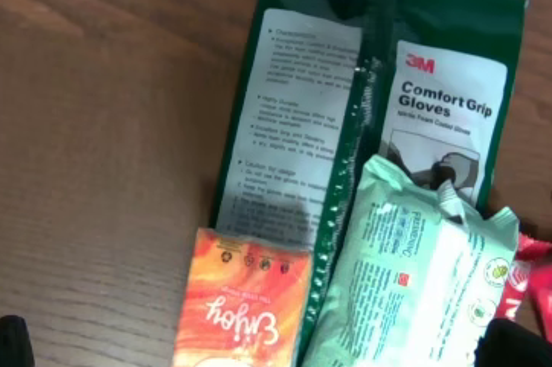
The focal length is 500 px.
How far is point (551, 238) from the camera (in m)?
0.254
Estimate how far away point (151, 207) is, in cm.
24.5
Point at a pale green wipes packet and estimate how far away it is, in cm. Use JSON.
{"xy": [427, 255], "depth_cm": 21.1}
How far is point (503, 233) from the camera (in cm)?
22.2
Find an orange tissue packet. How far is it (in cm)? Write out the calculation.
Pixel: (241, 314)
Opposite edges: (180, 317), (296, 341)
Size in pixels = sqrt((296 - 180)^2 + (341 - 317)^2) = 118 px
True size ≈ 4.9 cm
Depth = focal length * true size / size in pixels = 500 * 4.9 / 118 = 20.8 cm
